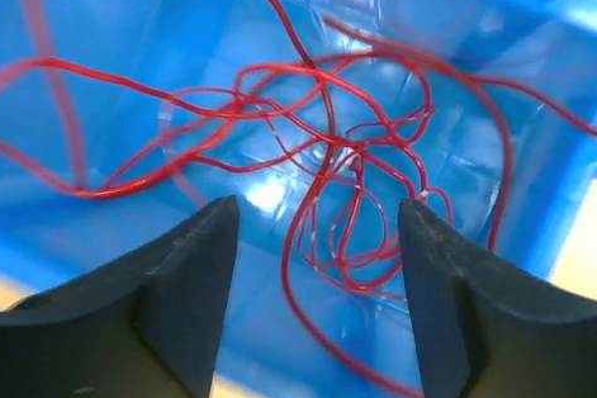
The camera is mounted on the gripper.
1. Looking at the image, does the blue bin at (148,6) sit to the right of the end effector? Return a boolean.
false
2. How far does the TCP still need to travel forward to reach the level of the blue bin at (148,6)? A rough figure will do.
5 in
